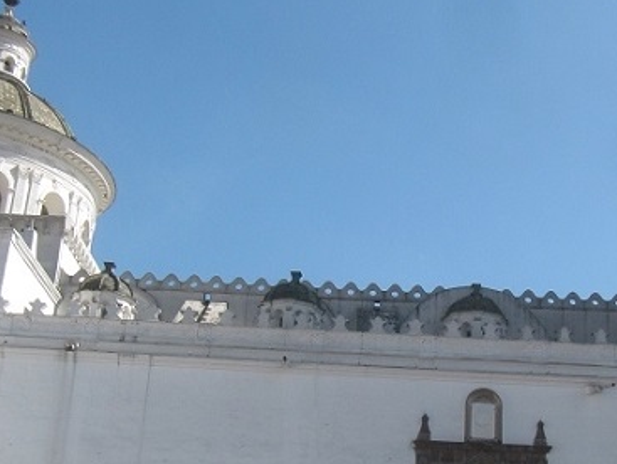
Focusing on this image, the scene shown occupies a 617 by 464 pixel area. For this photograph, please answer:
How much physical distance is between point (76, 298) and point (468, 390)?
7.92m

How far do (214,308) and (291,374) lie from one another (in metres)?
4.73

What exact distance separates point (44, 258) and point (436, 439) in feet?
29.6

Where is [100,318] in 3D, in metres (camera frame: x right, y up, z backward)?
(-3.63, -1.53, -19.89)

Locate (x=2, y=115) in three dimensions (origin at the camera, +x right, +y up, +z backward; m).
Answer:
(-6.39, 2.43, -24.26)

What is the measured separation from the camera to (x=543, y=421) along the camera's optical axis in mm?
18973

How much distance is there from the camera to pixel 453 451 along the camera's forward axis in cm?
1867

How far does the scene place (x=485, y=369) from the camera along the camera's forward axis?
63.5ft

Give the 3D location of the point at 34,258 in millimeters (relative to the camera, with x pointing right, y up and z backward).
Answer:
(-5151, -514, -21636)

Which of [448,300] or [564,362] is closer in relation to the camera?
[564,362]

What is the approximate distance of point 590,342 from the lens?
2220 cm

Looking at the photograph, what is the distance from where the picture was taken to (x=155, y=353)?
63.7 ft

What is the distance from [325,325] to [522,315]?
4352 millimetres

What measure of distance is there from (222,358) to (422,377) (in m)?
3.49

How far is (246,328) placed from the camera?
19845 millimetres

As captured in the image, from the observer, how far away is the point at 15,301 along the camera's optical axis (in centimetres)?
2039

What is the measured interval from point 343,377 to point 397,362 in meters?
0.98

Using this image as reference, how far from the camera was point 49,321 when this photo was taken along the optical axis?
64.4 ft

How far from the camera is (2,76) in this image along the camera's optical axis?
26.7 metres
